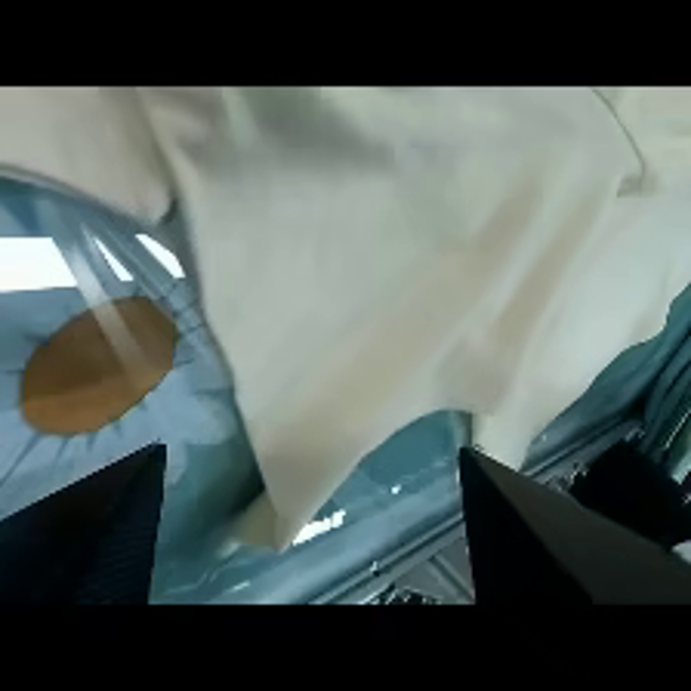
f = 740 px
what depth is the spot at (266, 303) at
208 millimeters
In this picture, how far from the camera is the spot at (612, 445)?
651 millimeters
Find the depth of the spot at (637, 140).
316 millimeters
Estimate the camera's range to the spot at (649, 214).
381 millimeters
